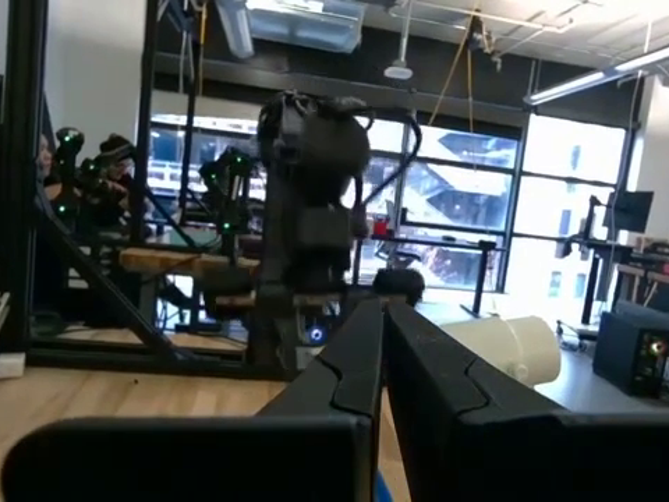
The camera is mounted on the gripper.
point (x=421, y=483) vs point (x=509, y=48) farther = point (x=509, y=48)
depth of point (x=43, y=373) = 0.65 m
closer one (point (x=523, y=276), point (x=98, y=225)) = point (x=98, y=225)
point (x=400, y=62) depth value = 4.08 m
